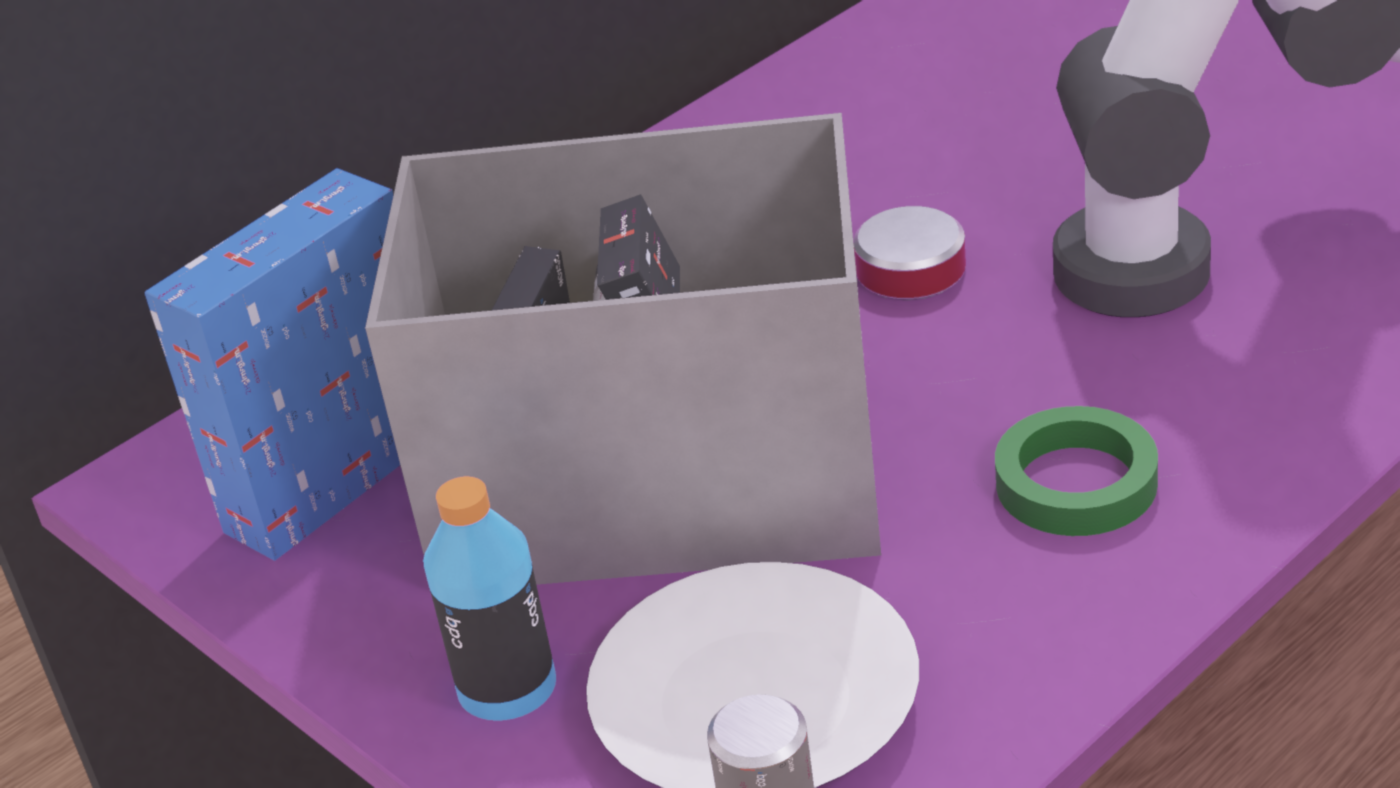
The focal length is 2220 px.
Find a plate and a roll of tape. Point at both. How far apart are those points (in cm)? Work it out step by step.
Plate: at (747, 651), depth ≈ 140.4 cm
Roll of tape: at (1083, 506), depth ≈ 144.5 cm
Gap across the image ≈ 23.7 cm
Depth gap = 144.5 - 140.4 = 4.1 cm
Straight-line distance = sqrt(gap across the image^2 + depth gap^2) = sqrt(23.7^2 + 4.1^2) = 24.1 cm
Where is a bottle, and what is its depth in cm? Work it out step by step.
Position in the image: (487, 606)
Edges: (435, 610), (536, 585)
Size in pixels = sqrt((536 - 435)^2 + (610 - 585)^2) = 104 px
Real size ≈ 6.2 cm
Distance from the camera = focal length * real size / size in pixels = 2220 * 6.2 / 104 = 132.3 cm
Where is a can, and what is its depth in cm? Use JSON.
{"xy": [909, 253], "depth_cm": 167.9}
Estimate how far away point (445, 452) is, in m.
1.416
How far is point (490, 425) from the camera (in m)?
1.402
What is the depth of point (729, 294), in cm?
134.0
